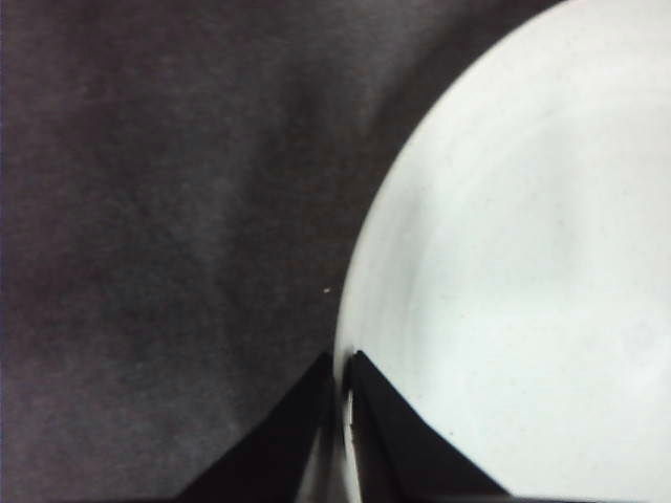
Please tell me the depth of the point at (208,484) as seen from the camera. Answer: About 0.070 meters from the camera.
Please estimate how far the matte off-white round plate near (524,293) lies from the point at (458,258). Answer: My estimate is 0.023 meters.
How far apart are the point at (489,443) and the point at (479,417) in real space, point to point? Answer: ~0.009 meters
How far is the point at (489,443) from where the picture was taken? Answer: The camera is 0.141 meters from the point at (489,443).
